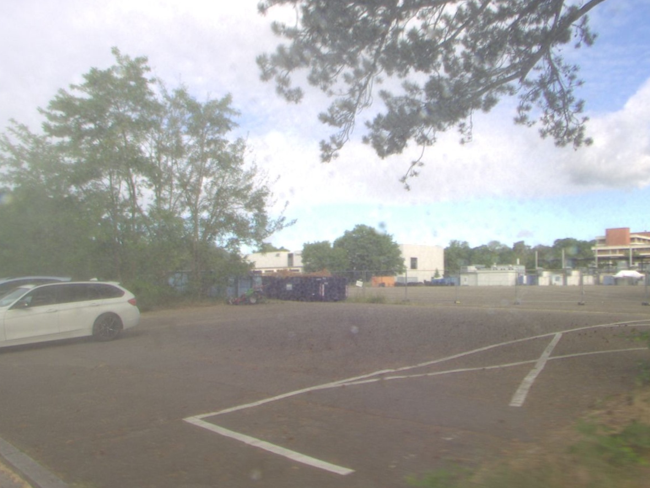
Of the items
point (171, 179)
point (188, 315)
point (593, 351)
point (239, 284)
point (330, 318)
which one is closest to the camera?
point (593, 351)

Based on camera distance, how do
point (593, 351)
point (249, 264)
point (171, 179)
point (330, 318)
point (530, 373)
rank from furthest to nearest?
1. point (249, 264)
2. point (171, 179)
3. point (330, 318)
4. point (593, 351)
5. point (530, 373)

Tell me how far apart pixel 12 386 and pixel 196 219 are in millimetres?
18573

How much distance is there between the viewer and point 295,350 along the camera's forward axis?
35.0ft

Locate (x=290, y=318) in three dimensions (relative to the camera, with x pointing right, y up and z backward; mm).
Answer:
(-1114, -2333, -17410)

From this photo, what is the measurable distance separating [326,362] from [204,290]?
1820 centimetres

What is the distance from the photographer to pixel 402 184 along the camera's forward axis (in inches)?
444

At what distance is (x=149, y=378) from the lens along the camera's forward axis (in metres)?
8.22

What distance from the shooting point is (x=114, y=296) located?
13.3 meters

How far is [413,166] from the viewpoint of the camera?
36.4 feet

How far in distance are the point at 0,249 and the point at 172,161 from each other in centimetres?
974

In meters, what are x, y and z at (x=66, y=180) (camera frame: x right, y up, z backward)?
(-9.85, 2.33, -21.05)

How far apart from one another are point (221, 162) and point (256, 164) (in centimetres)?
334

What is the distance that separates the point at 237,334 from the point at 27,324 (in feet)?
15.1

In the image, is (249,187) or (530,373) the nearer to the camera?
(530,373)

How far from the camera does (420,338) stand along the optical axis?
11688 millimetres

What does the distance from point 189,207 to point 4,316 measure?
14.3 metres

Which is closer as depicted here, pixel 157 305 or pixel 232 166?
pixel 157 305

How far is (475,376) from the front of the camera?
7.66m

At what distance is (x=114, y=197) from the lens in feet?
67.3

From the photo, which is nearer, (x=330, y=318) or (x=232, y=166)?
(x=330, y=318)

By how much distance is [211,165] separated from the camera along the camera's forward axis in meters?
27.9

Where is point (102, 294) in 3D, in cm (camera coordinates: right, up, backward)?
(-536, -118, -1311)
